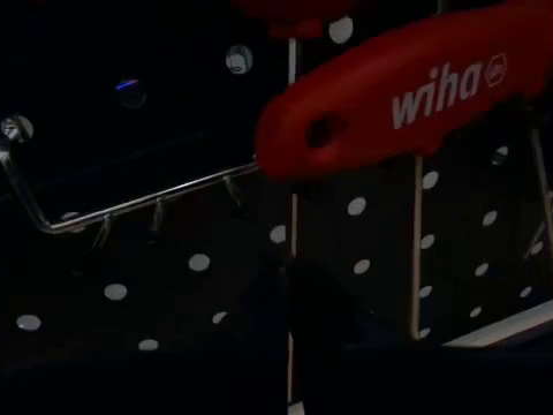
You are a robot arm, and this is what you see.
How far from the camera would you say the silver hook at (115, 210) is? Roughly is fine. Don't use digits.
One hundred thirteen millimetres
At what distance from the camera does the point at (243, 253) appear? Roughly is fine. Don't use digits.
One hundred forty-two millimetres
please estimate depth for the point at (429, 104)
Roughly is fine. Don't use digits.
Ninety-three millimetres
Is the point at (407, 295) more in the foreground than the point at (544, 330)?
Yes
Checking: how far is the point at (226, 53) from my camera right now? Roughly is fine. Don't use digits.
One hundred seven millimetres
The point at (429, 104) and the point at (504, 347): distance? Roughly is fine. Don't use digits.
Two hundred one millimetres
From where this photo was taken, how far away is the point at (504, 347)? Roughly is fine. Don't use digits.
Two hundred thirty millimetres
